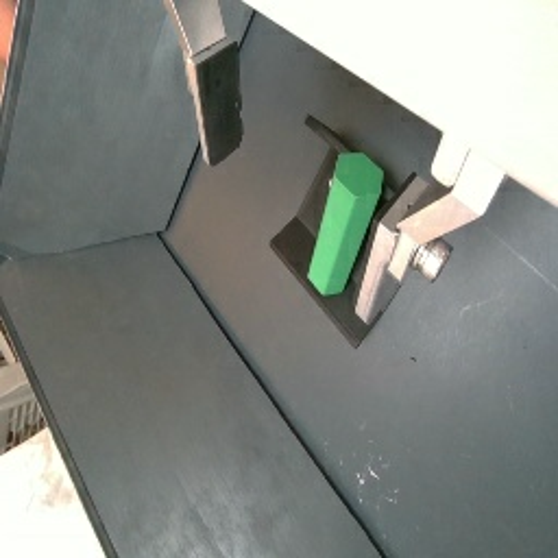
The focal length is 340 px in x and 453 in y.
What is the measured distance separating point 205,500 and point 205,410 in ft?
0.235

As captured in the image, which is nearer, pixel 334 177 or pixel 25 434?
pixel 334 177

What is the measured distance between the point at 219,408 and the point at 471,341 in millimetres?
269

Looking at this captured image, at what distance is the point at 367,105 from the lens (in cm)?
33.1

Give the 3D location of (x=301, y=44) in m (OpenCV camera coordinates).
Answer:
(0.031, -0.188, 0.361)

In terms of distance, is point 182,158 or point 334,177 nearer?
point 334,177

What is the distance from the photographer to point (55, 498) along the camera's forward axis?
365 mm

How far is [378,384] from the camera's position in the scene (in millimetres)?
345

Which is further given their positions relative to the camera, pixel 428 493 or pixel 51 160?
pixel 51 160

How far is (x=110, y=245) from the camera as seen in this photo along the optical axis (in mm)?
482

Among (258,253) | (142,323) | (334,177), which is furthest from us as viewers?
(142,323)

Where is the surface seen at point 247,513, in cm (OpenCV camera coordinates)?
(-2.7, 18.6, 35.8)

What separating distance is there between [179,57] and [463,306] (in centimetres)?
36.0

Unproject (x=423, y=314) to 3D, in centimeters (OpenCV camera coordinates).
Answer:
(14.2, 2.5, 31.8)

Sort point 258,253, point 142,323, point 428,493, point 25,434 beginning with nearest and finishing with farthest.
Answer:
point 428,493
point 258,253
point 142,323
point 25,434

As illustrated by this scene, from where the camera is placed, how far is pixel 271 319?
0.405 m

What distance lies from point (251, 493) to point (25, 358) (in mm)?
310

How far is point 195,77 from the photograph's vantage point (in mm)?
133

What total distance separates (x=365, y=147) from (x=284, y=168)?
3.59 inches

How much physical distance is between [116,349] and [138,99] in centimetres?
23.3

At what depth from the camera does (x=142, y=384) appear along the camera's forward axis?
409mm

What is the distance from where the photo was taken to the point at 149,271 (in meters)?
0.467

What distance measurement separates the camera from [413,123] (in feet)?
1.021
